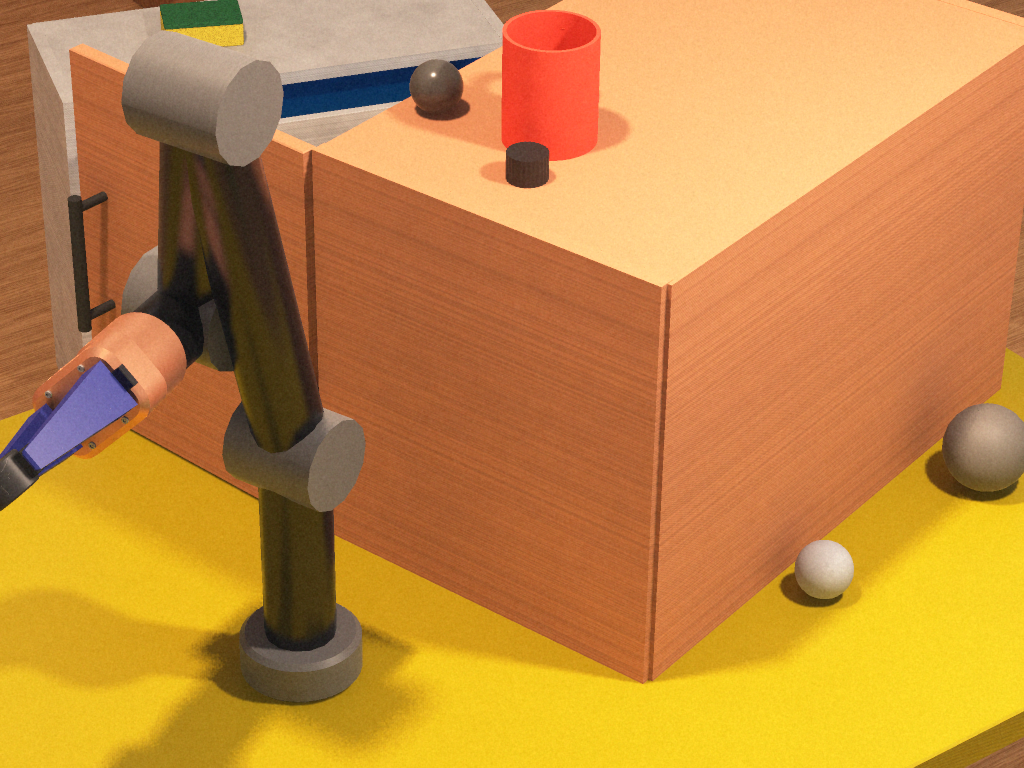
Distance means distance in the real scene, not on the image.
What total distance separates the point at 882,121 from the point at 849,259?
105mm

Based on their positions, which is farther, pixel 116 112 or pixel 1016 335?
pixel 1016 335

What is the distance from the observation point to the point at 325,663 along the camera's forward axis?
6.644ft

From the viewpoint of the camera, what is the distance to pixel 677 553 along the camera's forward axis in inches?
79.82

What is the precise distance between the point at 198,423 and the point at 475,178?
38.4 cm

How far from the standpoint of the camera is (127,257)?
2.237 metres

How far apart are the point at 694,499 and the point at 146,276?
42.4cm

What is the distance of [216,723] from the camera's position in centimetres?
201.9

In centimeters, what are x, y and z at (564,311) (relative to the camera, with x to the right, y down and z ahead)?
(3.6, -5.0, 194.9)

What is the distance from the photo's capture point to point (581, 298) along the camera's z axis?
6.344 feet

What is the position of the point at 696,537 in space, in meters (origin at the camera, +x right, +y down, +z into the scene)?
(0.133, 0.111, 2.043)

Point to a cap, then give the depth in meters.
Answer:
(527, 165), 1.987 meters

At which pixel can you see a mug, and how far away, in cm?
(551,82), 199.8 cm

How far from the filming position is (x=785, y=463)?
2.119 metres

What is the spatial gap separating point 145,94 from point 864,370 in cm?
68.4

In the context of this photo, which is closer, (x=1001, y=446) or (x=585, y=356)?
(x=585, y=356)

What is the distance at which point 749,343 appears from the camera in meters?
2.005

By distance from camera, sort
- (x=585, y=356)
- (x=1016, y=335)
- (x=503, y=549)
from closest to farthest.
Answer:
(x=585, y=356) → (x=503, y=549) → (x=1016, y=335)

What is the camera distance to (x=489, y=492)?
2079 millimetres
